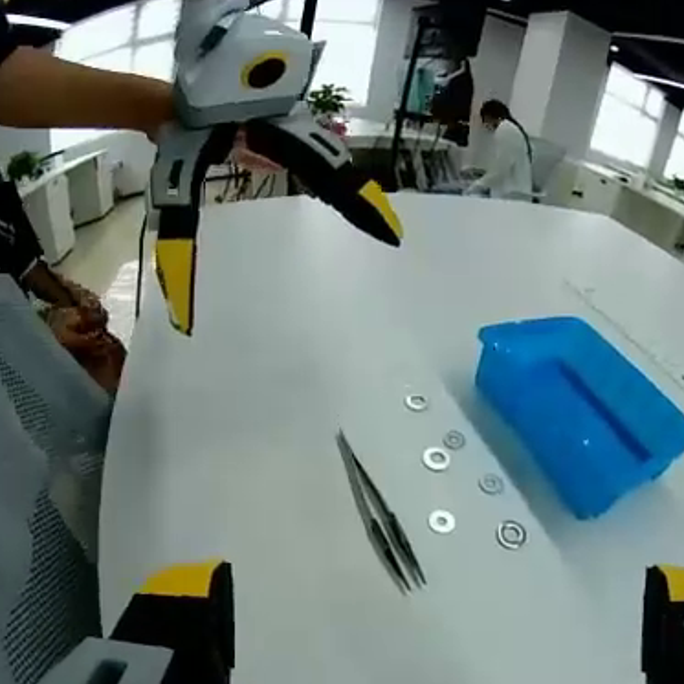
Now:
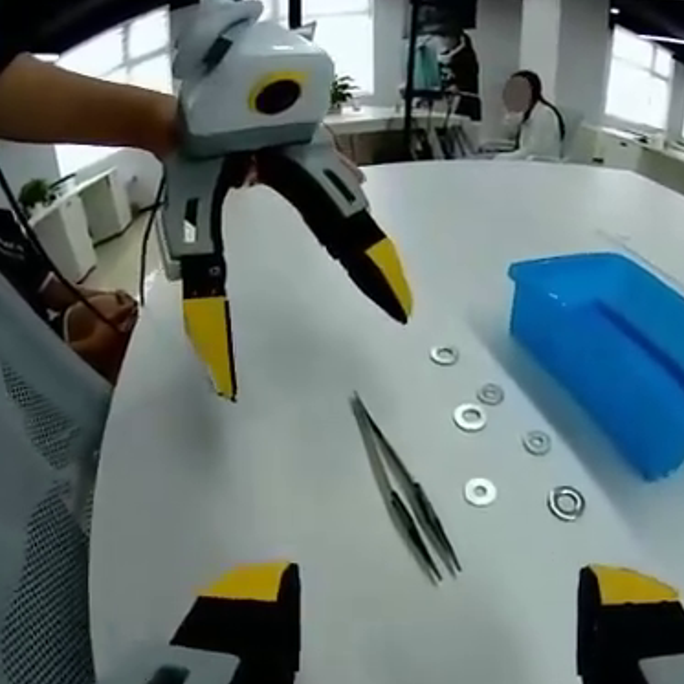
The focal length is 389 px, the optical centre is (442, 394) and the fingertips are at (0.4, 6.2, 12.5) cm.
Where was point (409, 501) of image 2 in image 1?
[385, 527]
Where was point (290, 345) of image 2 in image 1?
[280, 377]
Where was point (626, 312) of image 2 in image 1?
[580, 370]
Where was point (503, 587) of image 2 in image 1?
[458, 603]
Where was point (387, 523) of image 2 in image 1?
[367, 543]
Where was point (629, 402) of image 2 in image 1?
[570, 456]
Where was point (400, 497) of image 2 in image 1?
[378, 524]
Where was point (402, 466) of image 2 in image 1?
[379, 497]
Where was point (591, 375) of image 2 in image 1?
[541, 430]
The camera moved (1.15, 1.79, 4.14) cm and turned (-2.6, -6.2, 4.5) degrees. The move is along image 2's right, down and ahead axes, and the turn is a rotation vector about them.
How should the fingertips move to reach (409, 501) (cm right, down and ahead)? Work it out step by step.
In image 1: (385, 527)
Lens distortion: too large to triangulate
Estimated depth ~ 18.4 cm
Right of the camera = (x - centre x) * depth / focal length = (409 - 442) * 18.4 / 389 = -1.6 cm
Down from the camera = (y - centre y) * depth / focal length = (501 - 394) * 18.4 / 389 = 5.1 cm
Offset = (right, down, depth) - fingertips = (-1.6, 5.1, 18.4) - (0.4, 6.2, 12.5) = (-2.0, -1.1, 5.9) cm
Between the fingers? no
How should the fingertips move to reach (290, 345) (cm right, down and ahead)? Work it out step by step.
In image 1: (280, 377)
Lens distortion: small
Corrected for the turn = (280, 377) rotated by (2.6, 6.2, -4.5) degrees = (326, 371)
Shift in x = 326 - 290 = 36 px
Pixels from centre = 326 - 442 = -116 px
Depth = (focal length * move right - pixels from centre * move ahead) / shift = (389 * 1.15 - (-116) * 4.14) / 36 = (447.35 - (-480.24)) / 36 = 927.59 / 36 = 25.8 cm
Right of the camera ~ -10.7 cm
Down from the camera ~ -3.5 cm
Offset = (right, down, depth) - fingertips = (-10.7, -3.5, 25.8) - (0.4, 6.2, 12.5) = (-11.1, -9.7, 13.3) cm
Between the fingers? no
